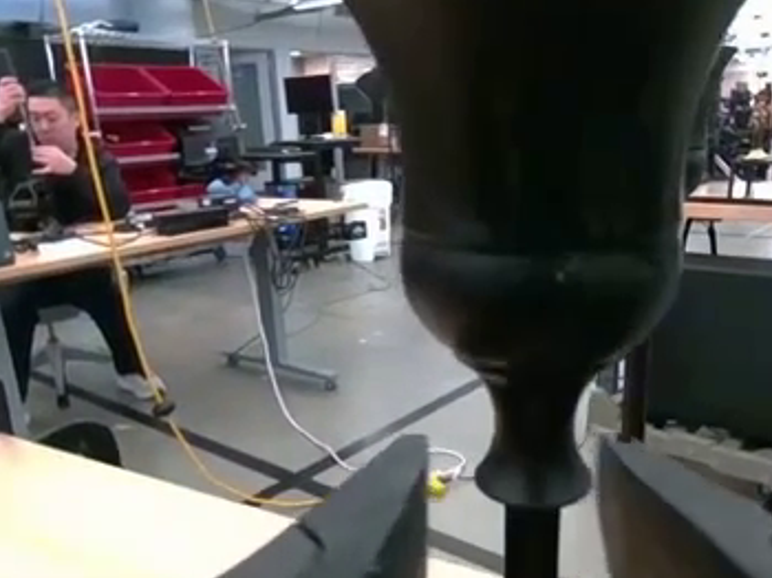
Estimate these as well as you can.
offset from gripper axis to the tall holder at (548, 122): 2 mm to the right, 50 mm up.
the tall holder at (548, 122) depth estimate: 84 mm.
